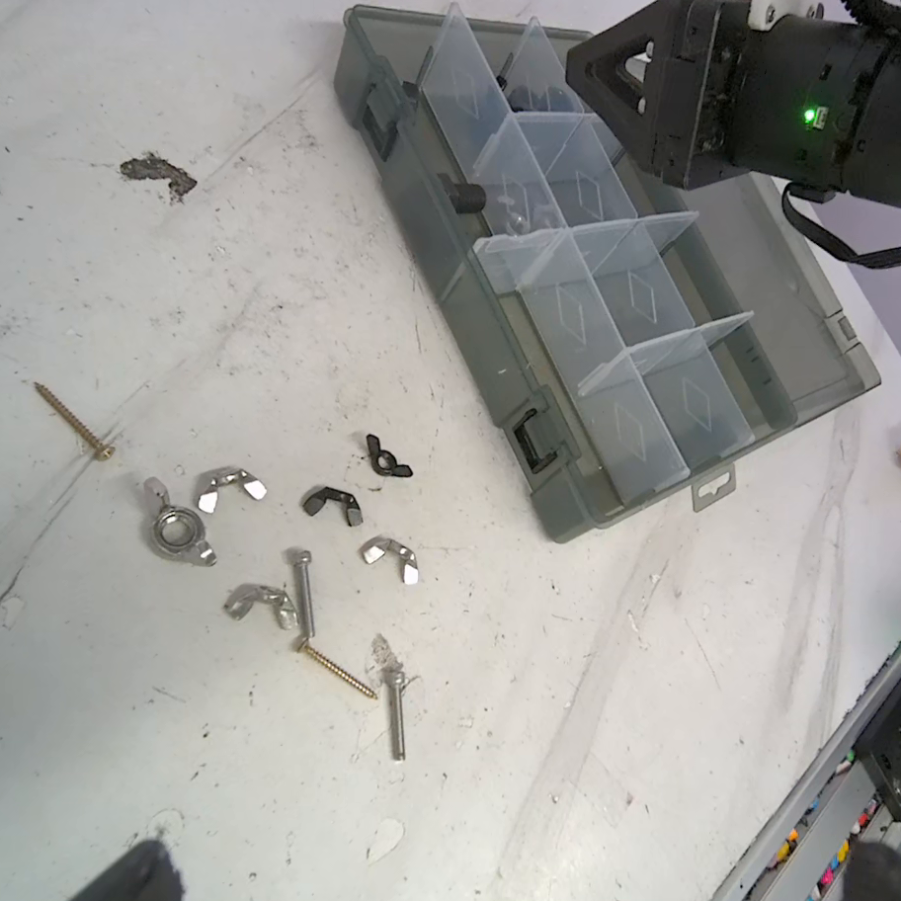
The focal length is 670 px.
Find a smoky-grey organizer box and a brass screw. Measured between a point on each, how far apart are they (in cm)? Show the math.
Smoky-grey organizer box: pixel (612, 369), depth ≈ 37.5 cm
Brass screw: pixel (105, 451), depth ≈ 27.3 cm
Offset across the image ≈ 22.6 cm
Depth offset = 37.5 - 27.3 = 10.2 cm
Total distance = √(offset across the image² + depth offset²) = √(22.6² + 10.2²) = 24.8 cm
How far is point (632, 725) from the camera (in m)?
0.356
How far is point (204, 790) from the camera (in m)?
0.253
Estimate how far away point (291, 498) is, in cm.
30.6
